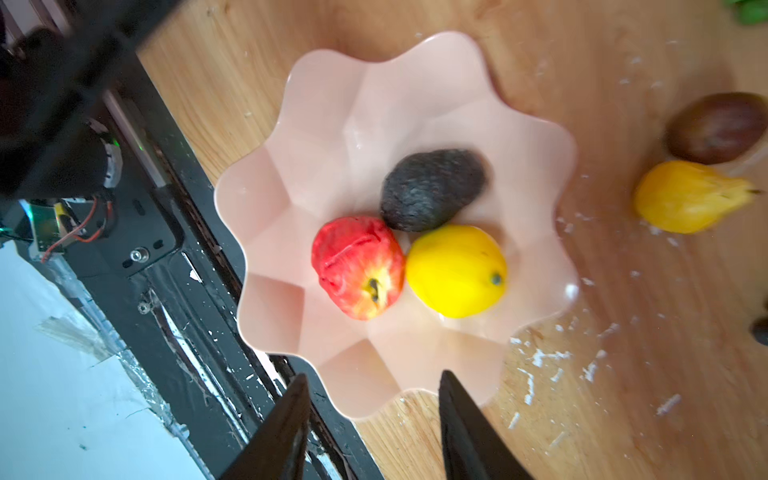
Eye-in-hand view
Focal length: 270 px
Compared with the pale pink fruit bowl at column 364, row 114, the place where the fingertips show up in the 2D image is lower.
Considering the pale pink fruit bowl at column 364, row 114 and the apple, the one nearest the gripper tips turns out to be the apple.
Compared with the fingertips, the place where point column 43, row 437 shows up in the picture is lower.
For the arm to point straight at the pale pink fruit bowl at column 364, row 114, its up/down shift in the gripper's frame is 7cm up.
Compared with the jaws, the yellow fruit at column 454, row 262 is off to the right.
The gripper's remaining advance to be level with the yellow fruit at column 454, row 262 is 8cm.
